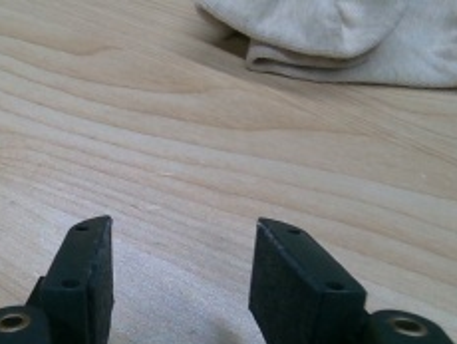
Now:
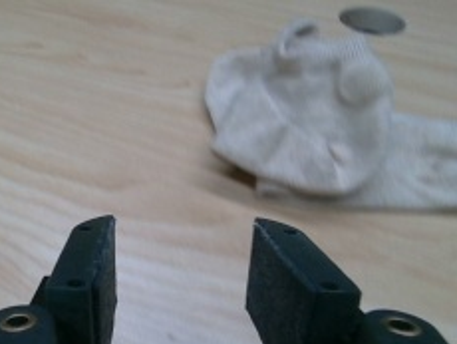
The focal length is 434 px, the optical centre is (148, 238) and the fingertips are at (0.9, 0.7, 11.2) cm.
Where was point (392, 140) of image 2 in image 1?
[410, 8]
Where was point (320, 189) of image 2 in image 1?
[322, 52]
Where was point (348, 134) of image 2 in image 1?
out of view
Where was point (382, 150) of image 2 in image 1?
[399, 4]
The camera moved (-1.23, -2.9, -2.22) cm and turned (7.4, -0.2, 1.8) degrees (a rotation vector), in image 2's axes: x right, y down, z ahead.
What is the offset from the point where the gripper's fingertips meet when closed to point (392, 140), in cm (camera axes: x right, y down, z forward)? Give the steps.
Match in image 1: (410, 8)
Lens distortion: small
Without the rotation = (410, 8) rotated by (-7.4, 0.2, -1.8) degrees = (391, 68)
Shift in y = 68 − 140 = -72 px
Pixels from centre = 68 − 238 = -170 px
Depth = (focal length × move down − pixels from centre × move ahead) / shift = (434 × (-2.9) − (-170) × (-2.22)) / (-72) = (-1258.6 − 377.4) / (-72) = -1636 / (-72) = 22.7 cm
Right of the camera ≈ 12.9 cm
Down from the camera ≈ -5.2 cm
From the fingertips = (right, down, depth) − fingertips = (12.9, -5.2, 22.7) − (0.9, 0.7, 11.2) = (12.0, -5.9, 11.5) cm
Is that point where the fingertips would close? no
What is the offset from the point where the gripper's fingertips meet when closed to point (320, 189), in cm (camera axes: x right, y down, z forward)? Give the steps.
Match in image 1: (322, 52)
Lens distortion: small
Without the rotation = (322, 52) rotated by (-7.4, 0.2, -1.8) degrees = (311, 110)
Shift in y = 110 − 189 = -79 px
Pixels from centre = 110 − 238 = -128 px
Depth = (focal length × move down − pixels from centre × move ahead) / shift = (434 × (-2.9) − (-128) × (-2.22)) / (-79) = (-1258.6 − 284.16) / (-79) = -1542.76 / (-79) = 19.5 cm
Right of the camera = (x − centre x) × depth / focal length = (320 − 148) × 19.5 / 434 = 7.7 cm
Down from the camera = (y − centre y) × depth / focal length = (189 − 238) × 19.5 / 434 = -2.2 cm
From the fingertips = (right, down, depth) − fingertips = (7.7, -2.2, 19.5) − (0.9, 0.7, 11.2) = (6.8, -2.9, 8.3) cm
Is that point where the fingertips would close? no
